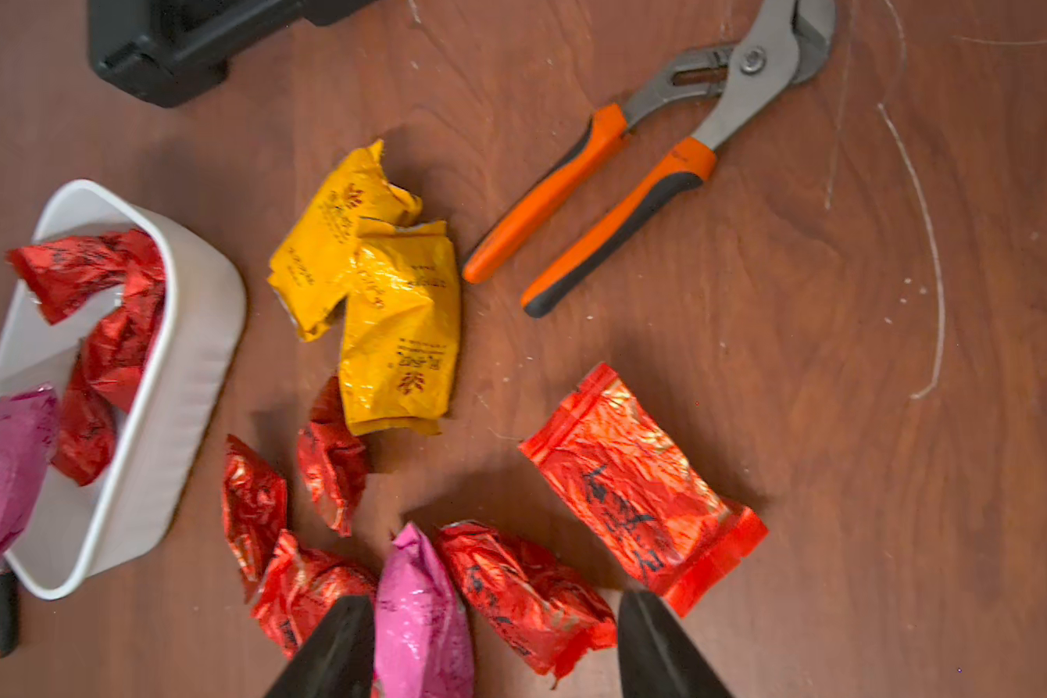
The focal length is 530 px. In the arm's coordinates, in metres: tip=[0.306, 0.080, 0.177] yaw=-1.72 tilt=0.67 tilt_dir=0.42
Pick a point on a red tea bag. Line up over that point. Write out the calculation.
Red tea bag: pixel (620, 474)
Spot straight below the gripper: (636, 485)
Gap right in the picture ≈ -0.007 m
Gap up in the picture ≈ 0.004 m
Picture right, in the arm's axes = (cos(yaw), sin(yaw)) = (cos(-1.72), sin(-1.72)) = (-0.149, -0.989)
Picture up, in the arm's axes = (-sin(yaw), cos(yaw)) = (0.989, -0.149)
Move = gap right × picture right + gap up × picture up = -0.007 × (-0.149, -0.989) + 0.004 × (0.989, -0.149) = (0.005, 0.006) m
Target = tip + move = (0.306, 0.080) + (0.005, 0.006) = (0.311, 0.086) m
Distance to move = √(0.005² + 0.006²) = 0.008 m
Lined up already (within 0.02 m)? 0.008 < 0.02, so yes
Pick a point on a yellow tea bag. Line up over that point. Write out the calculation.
Yellow tea bag: pixel (402, 337)
Spot straight below the gripper: (636, 485)
Gap right in the picture ≈ -0.110 m
Gap up in the picture ≈ 0.060 m
Picture right, in the arm's axes = (cos(yaw), sin(yaw)) = (cos(-1.72), sin(-1.72)) = (-0.149, -0.989)
Picture up, in the arm's axes = (-sin(yaw), cos(yaw)) = (0.989, -0.149)
Move = gap right × picture right + gap up × picture up = -0.110 × (-0.149, -0.989) + 0.060 × (0.989, -0.149) = (0.076, 0.100) m
Target = tip + move = (0.306, 0.080) + (0.076, 0.100) = (0.382, 0.180) m
Distance to move = √(0.076² + 0.100²) = 0.126 m
Lined up already (within 0.02 m)? 0.126 ≥ 0.02, so no
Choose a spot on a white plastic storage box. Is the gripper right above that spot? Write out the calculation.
White plastic storage box: pixel (94, 525)
Spot straight below the gripper: (636, 485)
Gap right in the picture ≈ -0.322 m
Gap up in the picture ≈ -0.045 m
Picture right, in the arm's axes = (cos(yaw), sin(yaw)) = (cos(-1.72), sin(-1.72)) = (-0.149, -0.989)
Picture up, in the arm's axes = (-sin(yaw), cos(yaw)) = (0.989, -0.149)
Move = gap right × picture right + gap up × picture up = -0.322 × (-0.149, -0.989) + (-0.045) × (0.989, -0.149) = (0.003, 0.325) m
Target = tip + move = (0.306, 0.080) + (0.003, 0.325) = (0.309, 0.405) m
Distance to move = √(0.003² + 0.325²) = 0.325 m
Lined up (within 0.02 m)? 0.325 ≥ 0.02, so no
